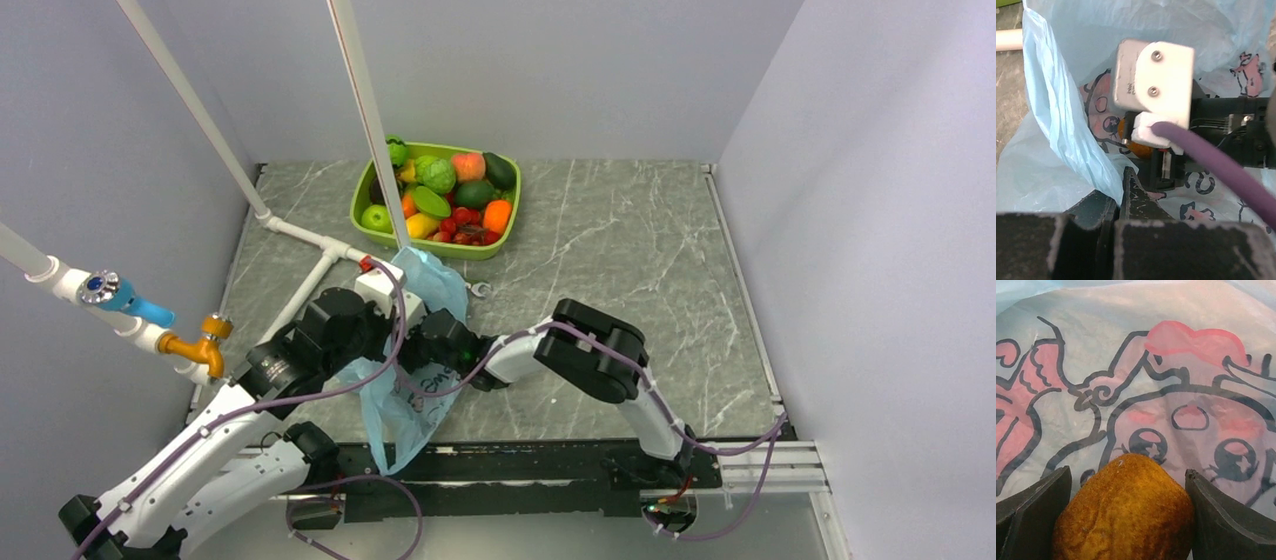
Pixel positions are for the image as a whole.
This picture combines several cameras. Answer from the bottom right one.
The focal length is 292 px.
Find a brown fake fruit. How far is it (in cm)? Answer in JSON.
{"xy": [1123, 541], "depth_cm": 9.7}
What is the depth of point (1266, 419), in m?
0.165
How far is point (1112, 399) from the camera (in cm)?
17.3
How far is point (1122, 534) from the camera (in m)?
0.098
